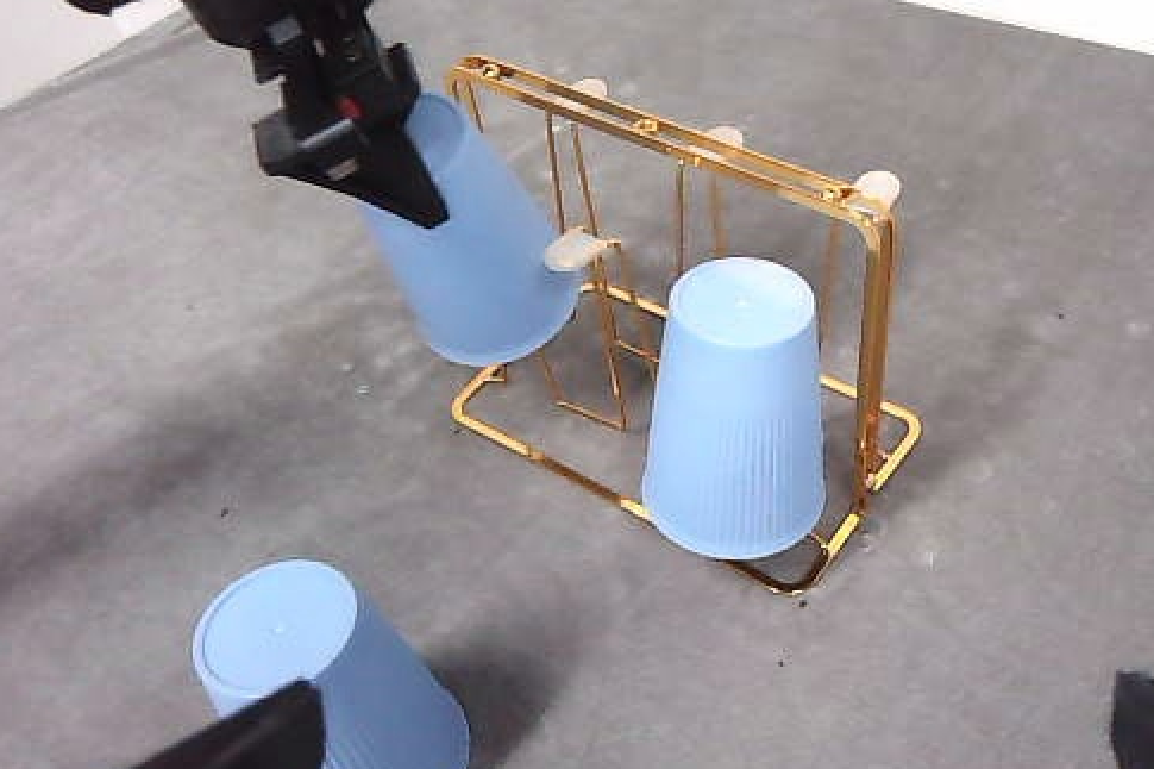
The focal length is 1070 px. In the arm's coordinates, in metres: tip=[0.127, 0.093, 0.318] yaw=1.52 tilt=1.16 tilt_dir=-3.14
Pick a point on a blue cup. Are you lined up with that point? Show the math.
Blue cup: at (736, 427)
Where the gripper would land if lowered straight down: below the picture
Error right in the picture: about -0.013 m
Error up in the picture: about 0.225 m
Picture right, in the arm's axes = (cos(yaw), sin(yaw)) = (cos(1.52), sin(1.52)) = (0.051, 0.999)
Picture up, in the arm's axes = (-sin(yaw), cos(yaw)) = (-0.999, 0.051)
Move = error right * picture right + error up * picture up = -0.013 * (0.051, 0.999) + 0.225 * (-0.999, 0.051) = (-0.225, -0.002) m
Goal = tip + move = (0.127, 0.093) + (-0.225, -0.002) = (-0.098, 0.091) m
Distance to move = sqrt((-0.225)^2 + (-0.002)^2) = 0.225 m
Lined up (within 0.02 m)? 0.225 >= 0.02, so no
